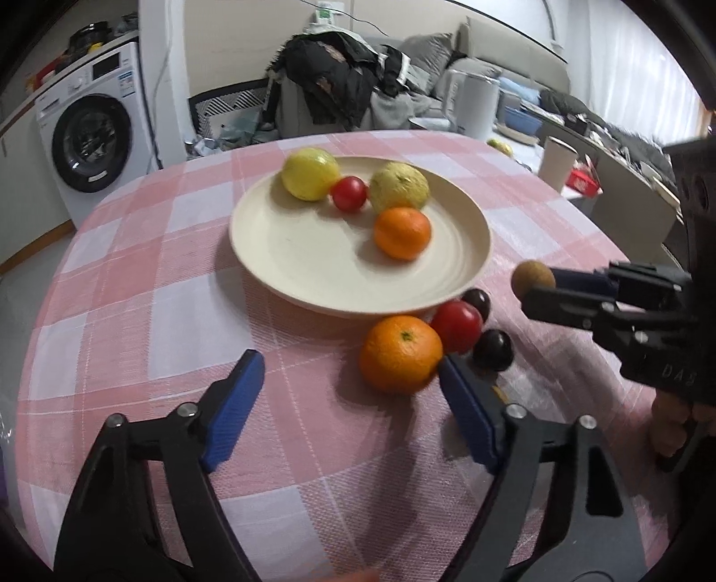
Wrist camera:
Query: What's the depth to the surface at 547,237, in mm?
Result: 234
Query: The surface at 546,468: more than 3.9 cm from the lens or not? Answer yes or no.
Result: Yes
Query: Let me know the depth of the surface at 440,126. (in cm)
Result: 75.7
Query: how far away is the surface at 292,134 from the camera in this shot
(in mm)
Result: 1045
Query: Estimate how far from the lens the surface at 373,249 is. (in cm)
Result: 19.7
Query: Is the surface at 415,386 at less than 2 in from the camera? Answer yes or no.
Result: No
